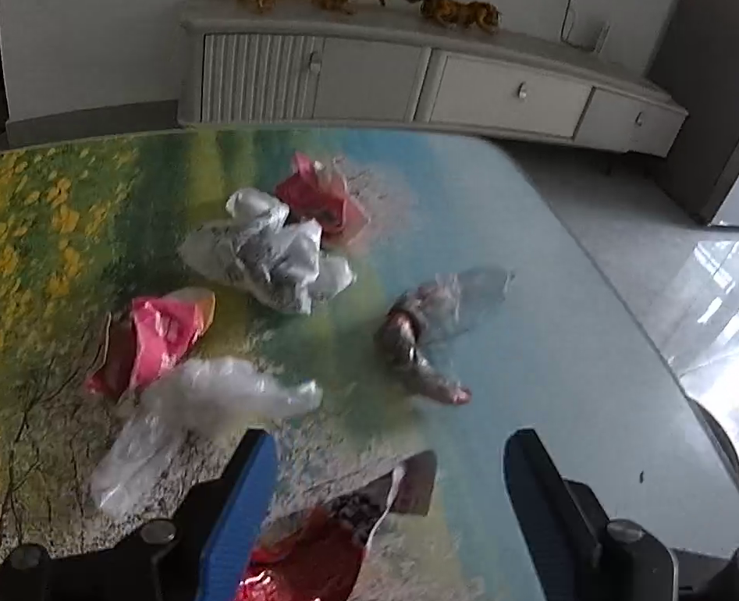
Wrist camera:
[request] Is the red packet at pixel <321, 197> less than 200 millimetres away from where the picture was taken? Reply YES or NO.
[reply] NO
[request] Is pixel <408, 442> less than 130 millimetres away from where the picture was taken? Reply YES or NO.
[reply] NO
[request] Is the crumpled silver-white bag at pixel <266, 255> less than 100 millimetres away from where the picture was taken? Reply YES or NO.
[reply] NO
